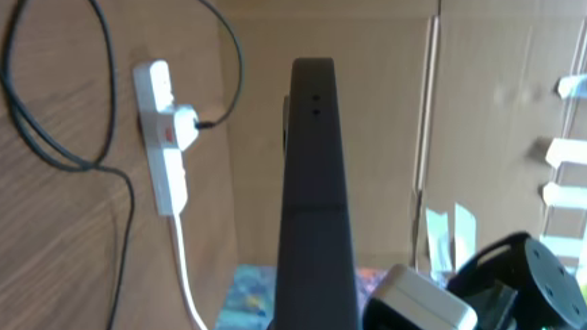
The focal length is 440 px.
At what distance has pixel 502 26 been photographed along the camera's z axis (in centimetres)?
85.9

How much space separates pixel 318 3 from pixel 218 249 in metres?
0.539

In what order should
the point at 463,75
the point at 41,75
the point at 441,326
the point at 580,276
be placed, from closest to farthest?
the point at 441,326 → the point at 41,75 → the point at 463,75 → the point at 580,276

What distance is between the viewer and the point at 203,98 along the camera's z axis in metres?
0.821

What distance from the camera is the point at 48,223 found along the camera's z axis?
0.390 meters

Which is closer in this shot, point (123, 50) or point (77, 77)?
point (77, 77)

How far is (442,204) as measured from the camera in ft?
3.312

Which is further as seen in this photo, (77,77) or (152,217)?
(152,217)

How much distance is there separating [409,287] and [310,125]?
0.371 ft

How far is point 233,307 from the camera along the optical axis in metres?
1.169

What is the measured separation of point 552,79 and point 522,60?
77 mm

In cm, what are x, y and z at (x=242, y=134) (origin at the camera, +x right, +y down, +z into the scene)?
(-11.1, -6.7, 99.5)

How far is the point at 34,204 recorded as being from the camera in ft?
1.225

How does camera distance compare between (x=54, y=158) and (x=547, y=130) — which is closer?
(x=54, y=158)

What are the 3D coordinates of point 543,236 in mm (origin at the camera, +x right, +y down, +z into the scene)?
(602, 171, 1012)

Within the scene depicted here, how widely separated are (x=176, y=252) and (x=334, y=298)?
0.646 m

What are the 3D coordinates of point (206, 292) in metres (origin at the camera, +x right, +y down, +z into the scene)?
(-0.163, 0.242, 0.832)

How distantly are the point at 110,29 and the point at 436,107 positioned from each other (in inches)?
26.24

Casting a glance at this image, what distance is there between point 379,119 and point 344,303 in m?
0.908

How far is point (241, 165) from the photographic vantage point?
3.352 ft

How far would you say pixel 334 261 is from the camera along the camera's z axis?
0.079 meters

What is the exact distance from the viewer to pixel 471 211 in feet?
3.312

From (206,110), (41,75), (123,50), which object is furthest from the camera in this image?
(206,110)
